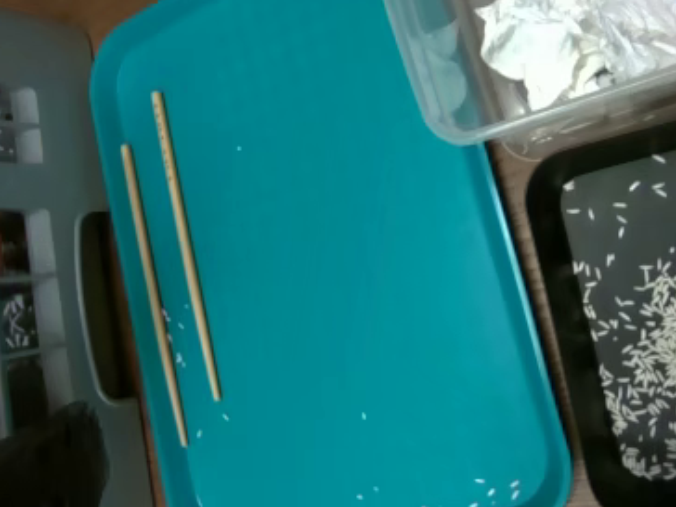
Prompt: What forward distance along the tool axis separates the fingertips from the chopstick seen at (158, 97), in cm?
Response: 39.2 centimetres

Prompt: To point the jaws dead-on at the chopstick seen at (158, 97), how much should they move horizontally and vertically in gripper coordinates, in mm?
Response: left by 183 millimetres and down by 39 millimetres

